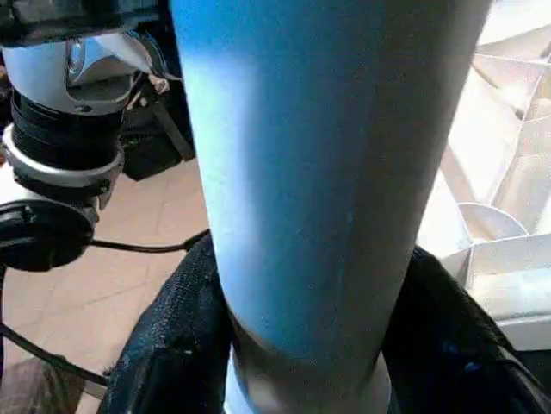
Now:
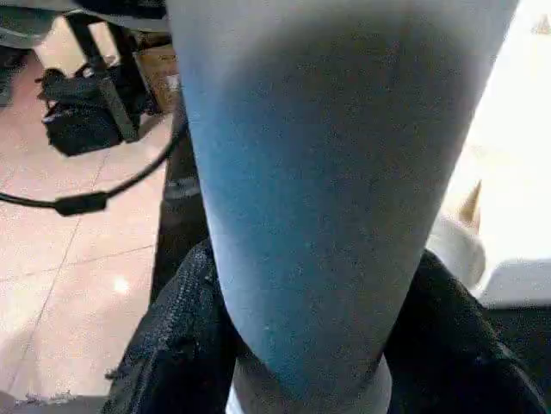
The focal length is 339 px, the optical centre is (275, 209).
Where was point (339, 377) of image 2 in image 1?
on the gripper
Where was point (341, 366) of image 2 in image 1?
on the gripper
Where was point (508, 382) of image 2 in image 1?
on the gripper
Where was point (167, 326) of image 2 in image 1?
on the gripper
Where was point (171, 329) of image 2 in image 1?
on the gripper
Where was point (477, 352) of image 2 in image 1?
on the gripper
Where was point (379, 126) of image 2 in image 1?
on the gripper
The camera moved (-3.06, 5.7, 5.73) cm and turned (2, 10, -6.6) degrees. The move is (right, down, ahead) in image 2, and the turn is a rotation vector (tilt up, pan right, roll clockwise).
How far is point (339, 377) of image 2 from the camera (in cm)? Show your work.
Match in image 1: it moves with the camera, so can't triangulate
Estimated depth: about 7.4 cm
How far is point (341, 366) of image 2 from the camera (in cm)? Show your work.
Match in image 1: it moves with the camera, so can't triangulate
Estimated depth: about 7.1 cm
